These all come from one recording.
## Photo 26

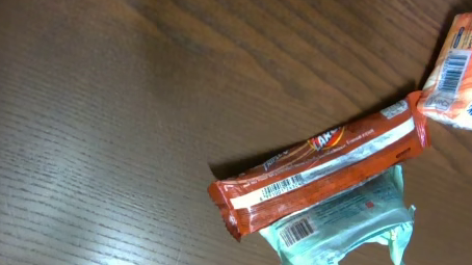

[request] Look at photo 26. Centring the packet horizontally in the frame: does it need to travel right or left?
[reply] Left
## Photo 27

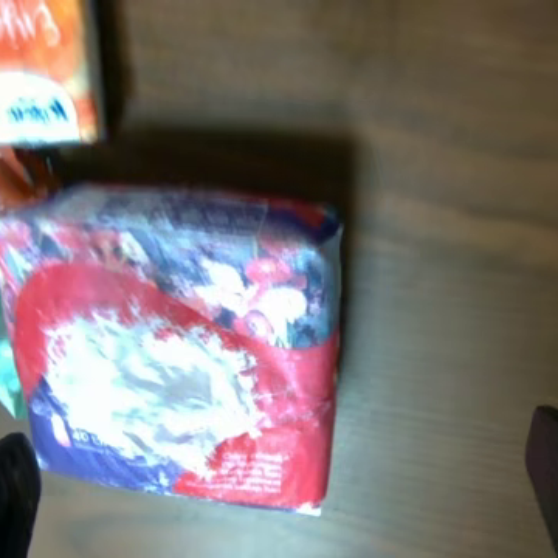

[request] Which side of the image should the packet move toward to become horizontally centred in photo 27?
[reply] Right
